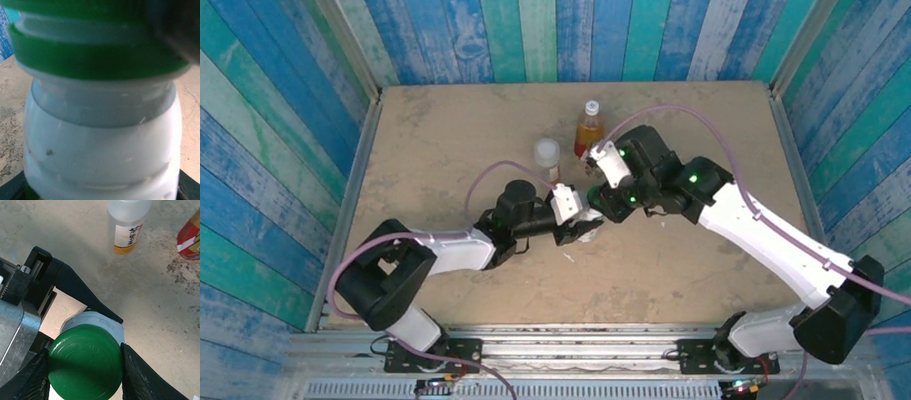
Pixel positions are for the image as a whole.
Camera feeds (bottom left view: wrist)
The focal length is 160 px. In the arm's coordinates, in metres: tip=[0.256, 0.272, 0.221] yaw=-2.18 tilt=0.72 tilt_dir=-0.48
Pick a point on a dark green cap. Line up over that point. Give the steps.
Dark green cap: at (84, 364)
Spot straight below the gripper: (85, 354)
Offset right in the picture: about 0.001 m
Offset up in the picture: about -0.004 m
Picture right, in the arm's axes = (cos(yaw), sin(yaw)) = (cos(-2.18), sin(-2.18)) = (-0.572, -0.820)
Picture up, in the arm's axes = (-sin(yaw), cos(yaw)) = (0.820, -0.572)
Move = offset right * picture right + offset up * picture up = 0.001 * (-0.572, -0.820) + (-0.004) * (0.820, -0.572) = (-0.004, 0.001) m
New position = tip + move = (0.256, 0.272) + (-0.004, 0.001) = (0.252, 0.273) m
Distance to move = sqrt((-0.004)^2 + 0.001^2) = 0.004 m
Lined up before moving (within 0.02 m)? 0.004 < 0.02, so yes
